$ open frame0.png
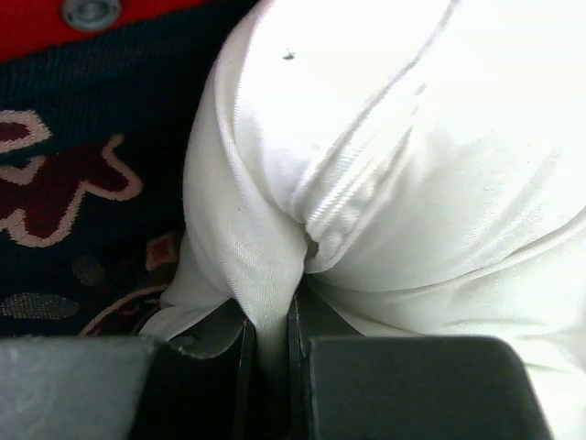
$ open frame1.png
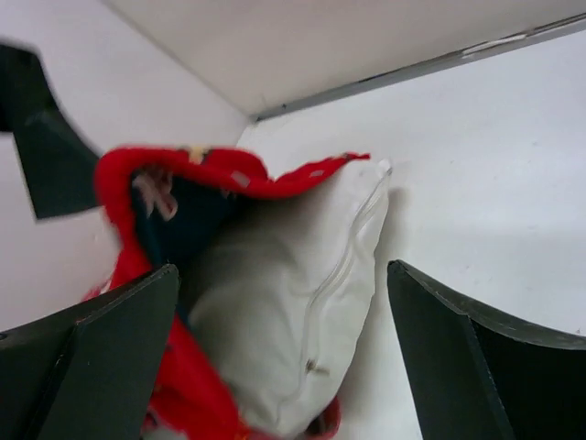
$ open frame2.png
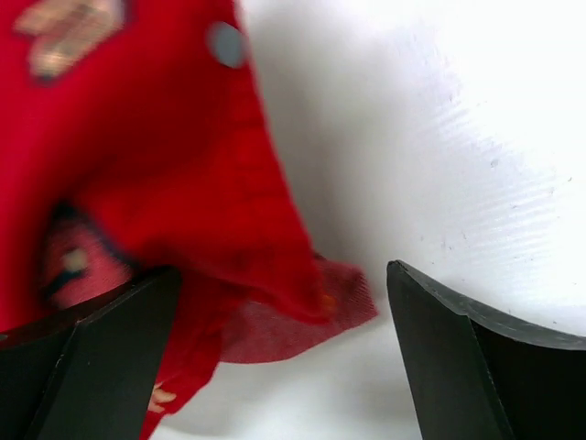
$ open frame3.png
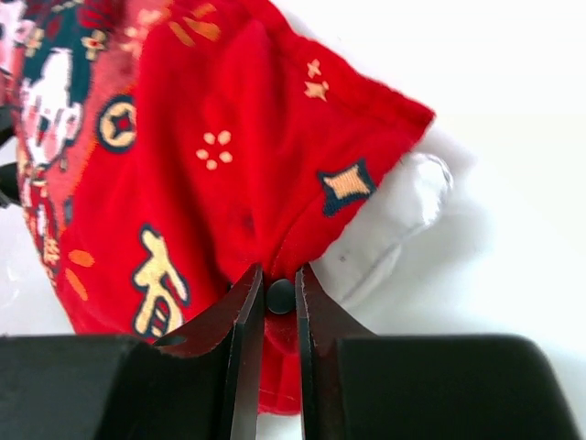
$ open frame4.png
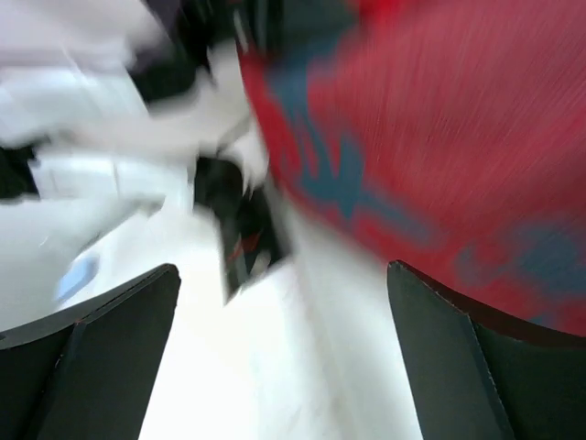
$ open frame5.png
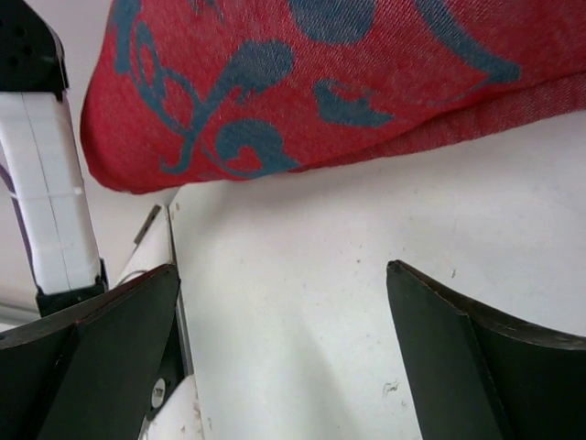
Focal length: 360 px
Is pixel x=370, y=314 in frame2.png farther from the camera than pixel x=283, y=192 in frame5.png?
No.

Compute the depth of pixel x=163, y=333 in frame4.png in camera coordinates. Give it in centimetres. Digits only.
13.0

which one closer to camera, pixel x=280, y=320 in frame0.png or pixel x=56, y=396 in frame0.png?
pixel x=56, y=396 in frame0.png

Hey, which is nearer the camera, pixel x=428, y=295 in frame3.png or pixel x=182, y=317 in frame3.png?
pixel x=182, y=317 in frame3.png

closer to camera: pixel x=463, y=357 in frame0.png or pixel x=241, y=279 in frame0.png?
pixel x=463, y=357 in frame0.png

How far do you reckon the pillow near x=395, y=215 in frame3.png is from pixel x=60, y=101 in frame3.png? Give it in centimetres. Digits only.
25.4

